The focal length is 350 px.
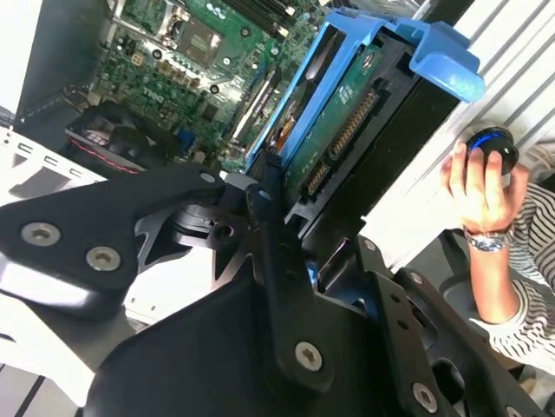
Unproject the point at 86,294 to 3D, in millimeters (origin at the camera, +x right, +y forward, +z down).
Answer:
(-34, 61, 16)

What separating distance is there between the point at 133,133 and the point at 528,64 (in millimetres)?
474

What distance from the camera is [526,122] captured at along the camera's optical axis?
456 millimetres

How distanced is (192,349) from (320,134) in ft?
0.308

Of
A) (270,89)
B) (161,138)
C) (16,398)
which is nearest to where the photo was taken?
(270,89)

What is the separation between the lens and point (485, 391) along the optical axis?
0.264ft

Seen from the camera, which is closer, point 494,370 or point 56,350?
point 56,350

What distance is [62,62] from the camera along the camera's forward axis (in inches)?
12.72

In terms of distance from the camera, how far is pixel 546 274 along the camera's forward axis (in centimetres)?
69.2

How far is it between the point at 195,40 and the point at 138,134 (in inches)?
4.96

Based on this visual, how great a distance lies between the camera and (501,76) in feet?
1.397

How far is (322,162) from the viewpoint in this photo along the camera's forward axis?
12.2 centimetres

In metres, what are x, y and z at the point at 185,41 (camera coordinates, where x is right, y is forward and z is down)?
(-0.103, 0.387, -0.187)

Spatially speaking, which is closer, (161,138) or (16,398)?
(161,138)

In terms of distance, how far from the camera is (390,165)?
11.6 centimetres

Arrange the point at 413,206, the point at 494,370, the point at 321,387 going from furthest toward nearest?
the point at 413,206 → the point at 494,370 → the point at 321,387

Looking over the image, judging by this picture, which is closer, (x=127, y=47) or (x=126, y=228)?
(x=126, y=228)

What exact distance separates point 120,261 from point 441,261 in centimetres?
98.5

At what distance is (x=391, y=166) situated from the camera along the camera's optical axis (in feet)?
0.381

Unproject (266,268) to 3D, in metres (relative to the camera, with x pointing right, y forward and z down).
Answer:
(-0.002, 0.081, 0.014)

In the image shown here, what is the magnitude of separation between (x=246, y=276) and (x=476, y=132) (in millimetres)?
473

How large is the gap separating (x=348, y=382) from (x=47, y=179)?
0.434m

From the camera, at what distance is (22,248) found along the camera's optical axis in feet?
0.200
